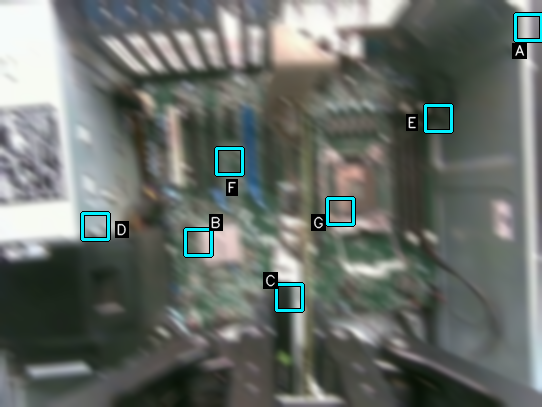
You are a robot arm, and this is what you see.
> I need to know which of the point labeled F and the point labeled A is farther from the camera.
point labeled F
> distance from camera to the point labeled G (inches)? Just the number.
15.0
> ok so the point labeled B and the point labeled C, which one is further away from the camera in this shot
point labeled B
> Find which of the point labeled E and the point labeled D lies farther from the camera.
point labeled E
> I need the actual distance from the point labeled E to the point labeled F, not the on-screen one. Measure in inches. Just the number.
9.4
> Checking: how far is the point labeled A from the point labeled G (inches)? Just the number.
8.8
